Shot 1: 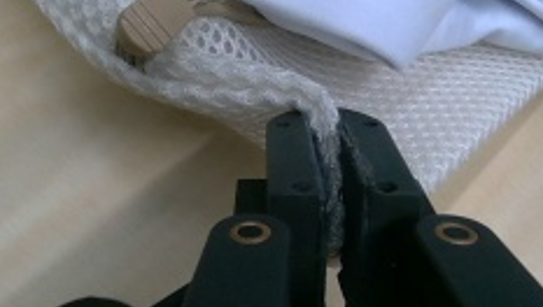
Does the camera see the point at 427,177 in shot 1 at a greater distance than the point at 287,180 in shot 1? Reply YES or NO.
YES
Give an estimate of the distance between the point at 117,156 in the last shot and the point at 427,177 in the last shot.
Approximately 8.0cm.
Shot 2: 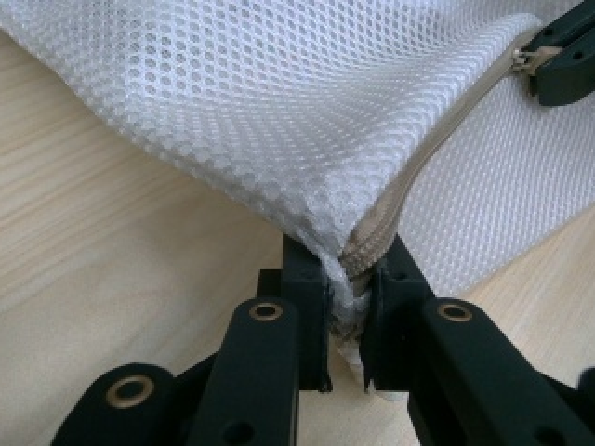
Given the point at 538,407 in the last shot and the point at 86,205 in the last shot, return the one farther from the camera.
The point at 86,205 in the last shot lies farther out.
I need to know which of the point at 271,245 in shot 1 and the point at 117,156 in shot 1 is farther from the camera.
The point at 117,156 in shot 1 is more distant.
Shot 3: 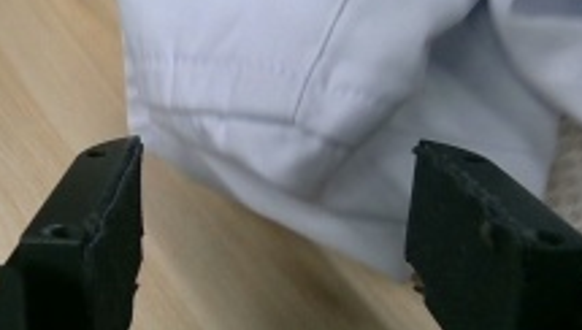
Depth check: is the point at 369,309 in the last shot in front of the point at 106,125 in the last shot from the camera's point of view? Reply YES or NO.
YES
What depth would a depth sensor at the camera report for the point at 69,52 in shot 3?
That's 16.3cm.
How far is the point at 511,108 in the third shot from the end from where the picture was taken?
Approximately 15.6cm.
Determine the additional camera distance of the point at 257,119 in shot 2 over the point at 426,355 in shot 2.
Looks like 4.5cm.
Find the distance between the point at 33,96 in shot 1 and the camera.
The point at 33,96 in shot 1 sits about 13.2cm away.
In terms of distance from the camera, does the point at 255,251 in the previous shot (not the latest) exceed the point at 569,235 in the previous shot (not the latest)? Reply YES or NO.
NO
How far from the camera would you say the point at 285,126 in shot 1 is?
I'd say 9.1cm.
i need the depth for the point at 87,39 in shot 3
16.4cm or so.
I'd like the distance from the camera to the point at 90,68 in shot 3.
It's about 16.0cm away.
